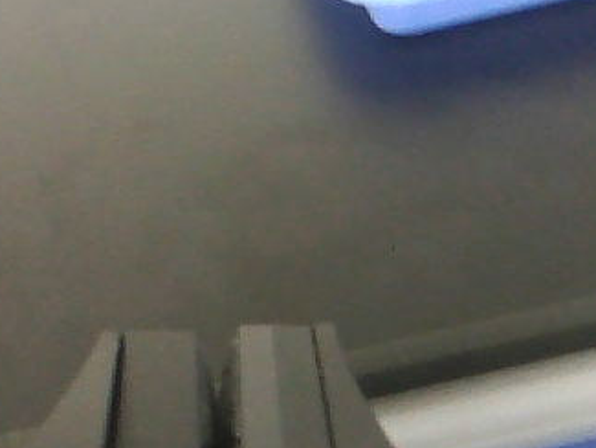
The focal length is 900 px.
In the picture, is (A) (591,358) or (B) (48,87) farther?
(B) (48,87)

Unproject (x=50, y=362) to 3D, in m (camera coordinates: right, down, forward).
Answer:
(-0.080, 0.045, 0.291)

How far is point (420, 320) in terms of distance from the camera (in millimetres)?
285

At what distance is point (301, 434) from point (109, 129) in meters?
0.31

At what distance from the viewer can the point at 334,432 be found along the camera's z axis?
0.09 m

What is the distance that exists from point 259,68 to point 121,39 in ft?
0.28

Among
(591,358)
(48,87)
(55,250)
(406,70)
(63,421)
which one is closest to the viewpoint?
(63,421)

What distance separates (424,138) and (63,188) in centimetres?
14.4

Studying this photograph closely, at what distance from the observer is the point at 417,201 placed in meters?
0.32

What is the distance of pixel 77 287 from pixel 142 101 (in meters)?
0.11

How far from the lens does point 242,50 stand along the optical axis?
41.7cm

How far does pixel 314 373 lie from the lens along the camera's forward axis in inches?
4.10

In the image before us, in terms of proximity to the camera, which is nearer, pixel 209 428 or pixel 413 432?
pixel 209 428

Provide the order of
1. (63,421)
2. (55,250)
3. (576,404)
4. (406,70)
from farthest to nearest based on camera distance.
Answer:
(406,70) > (576,404) > (55,250) > (63,421)

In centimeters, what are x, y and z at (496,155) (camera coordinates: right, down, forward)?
(7.2, -2.5, 33.8)

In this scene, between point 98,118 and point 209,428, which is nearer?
point 209,428

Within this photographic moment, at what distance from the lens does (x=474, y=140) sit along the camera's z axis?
1.134 ft

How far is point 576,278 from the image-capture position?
0.29 meters

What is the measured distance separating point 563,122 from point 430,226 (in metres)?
0.07

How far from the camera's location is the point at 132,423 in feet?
0.32

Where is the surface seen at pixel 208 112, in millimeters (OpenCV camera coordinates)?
(-38, -47, 382)

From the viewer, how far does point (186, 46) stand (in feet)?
1.40
